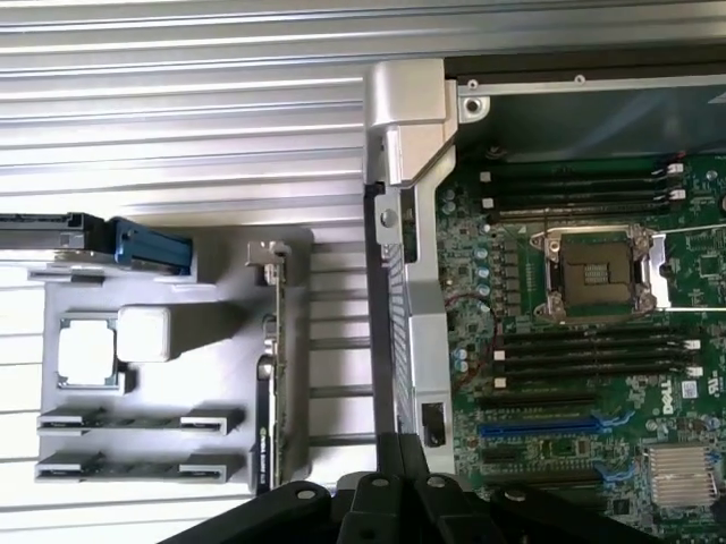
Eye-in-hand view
In this image, the depth of the surface at 457,321 is roughly 35.3 cm.
The estimated distance from the surface at 592,207 to the surface at 457,321 is 14.2 cm.
The surface at 458,273 appears at a camera distance of 35.4 cm.
